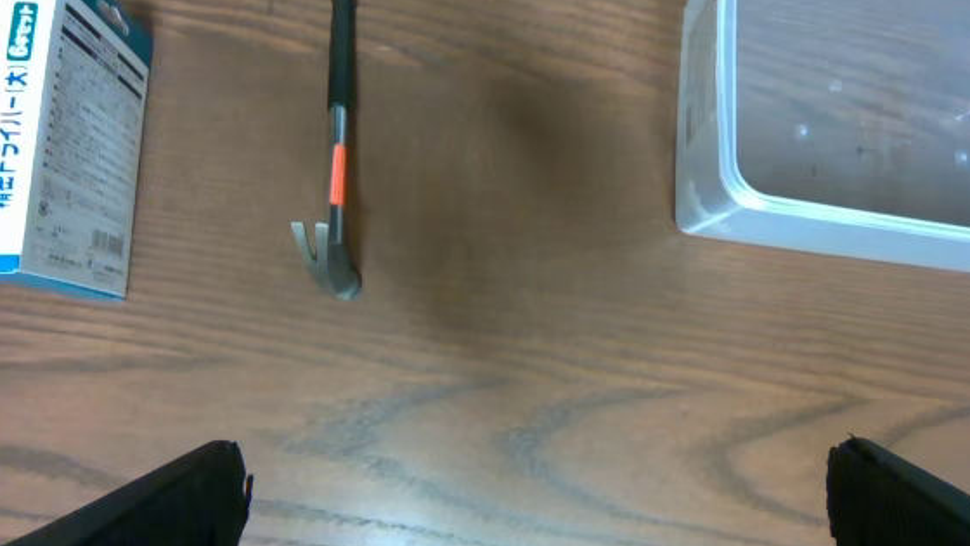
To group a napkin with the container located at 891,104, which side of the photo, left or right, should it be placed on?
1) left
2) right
2) right
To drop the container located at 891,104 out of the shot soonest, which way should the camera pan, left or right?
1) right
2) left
2) left
